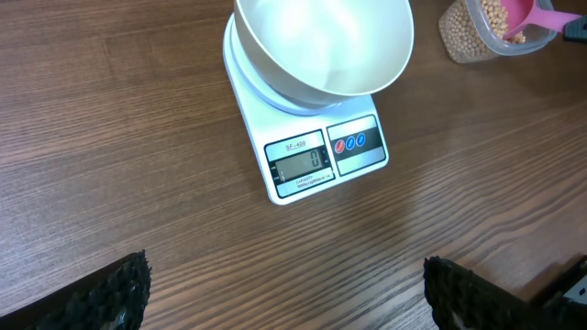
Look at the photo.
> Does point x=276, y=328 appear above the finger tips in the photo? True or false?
False.
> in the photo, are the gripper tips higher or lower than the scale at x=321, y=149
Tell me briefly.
In the photo, the gripper tips appear lower than the scale at x=321, y=149.
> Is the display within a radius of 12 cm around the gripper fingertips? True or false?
False.
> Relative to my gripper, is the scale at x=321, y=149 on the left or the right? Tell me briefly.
Going by the photo, right.
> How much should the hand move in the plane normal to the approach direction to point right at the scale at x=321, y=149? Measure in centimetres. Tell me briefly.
You'd move 2.9 cm to the right and 5.0 cm down.
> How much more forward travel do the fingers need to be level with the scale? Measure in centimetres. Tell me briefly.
I'd say 21.7 cm.
